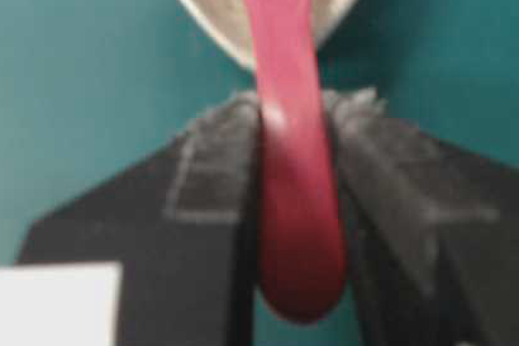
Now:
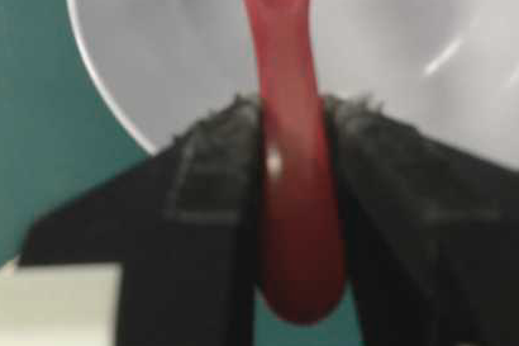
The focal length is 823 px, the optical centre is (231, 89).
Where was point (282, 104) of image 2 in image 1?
moved
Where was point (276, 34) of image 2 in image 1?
moved
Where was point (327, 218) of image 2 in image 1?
moved
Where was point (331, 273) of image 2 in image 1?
on the gripper
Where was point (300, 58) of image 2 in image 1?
moved
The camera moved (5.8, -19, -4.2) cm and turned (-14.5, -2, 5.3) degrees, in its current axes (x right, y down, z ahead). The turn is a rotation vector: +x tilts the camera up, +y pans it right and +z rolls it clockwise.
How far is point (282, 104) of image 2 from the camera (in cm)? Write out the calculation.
Same point in image 1: it moved, so can't triangulate
Depth ≈ 15.1 cm
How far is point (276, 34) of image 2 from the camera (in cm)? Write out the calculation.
Same point in image 1: it moved, so can't triangulate
Depth ≈ 15.8 cm
